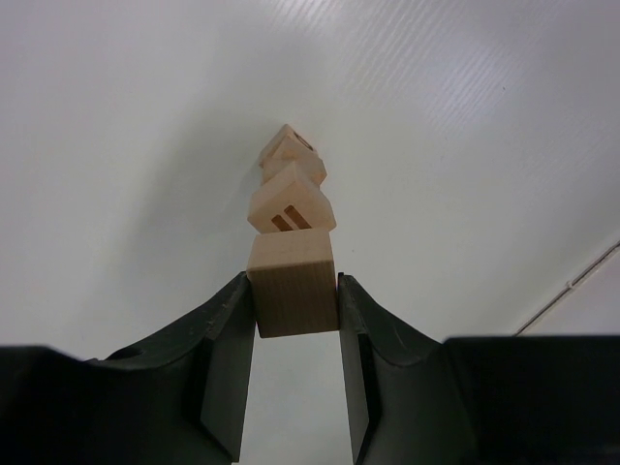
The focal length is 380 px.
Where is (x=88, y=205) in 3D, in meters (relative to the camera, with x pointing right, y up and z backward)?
(-0.170, 0.020, -0.285)

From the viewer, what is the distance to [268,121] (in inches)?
10.51

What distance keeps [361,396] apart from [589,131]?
31.1cm

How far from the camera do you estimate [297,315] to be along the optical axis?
0.14 m

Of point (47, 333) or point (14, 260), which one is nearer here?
point (14, 260)

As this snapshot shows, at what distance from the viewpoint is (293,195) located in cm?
16.8

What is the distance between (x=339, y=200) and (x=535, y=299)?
221mm

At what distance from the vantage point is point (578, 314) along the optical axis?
14.06 inches

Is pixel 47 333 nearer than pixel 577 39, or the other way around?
pixel 577 39

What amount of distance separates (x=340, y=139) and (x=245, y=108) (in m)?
0.07

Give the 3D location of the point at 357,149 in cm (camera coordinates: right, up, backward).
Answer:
(3.3, 6.2, -28.1)

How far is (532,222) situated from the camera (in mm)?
321

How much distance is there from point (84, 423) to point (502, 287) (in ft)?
1.21

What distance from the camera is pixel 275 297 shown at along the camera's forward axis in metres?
0.13

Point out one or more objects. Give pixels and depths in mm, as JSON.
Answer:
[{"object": "small light-brown wooden cube", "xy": [294, 279], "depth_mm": 132}]

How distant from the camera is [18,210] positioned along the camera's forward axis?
0.28 m

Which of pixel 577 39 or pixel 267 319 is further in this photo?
pixel 577 39

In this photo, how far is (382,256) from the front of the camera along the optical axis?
326 mm
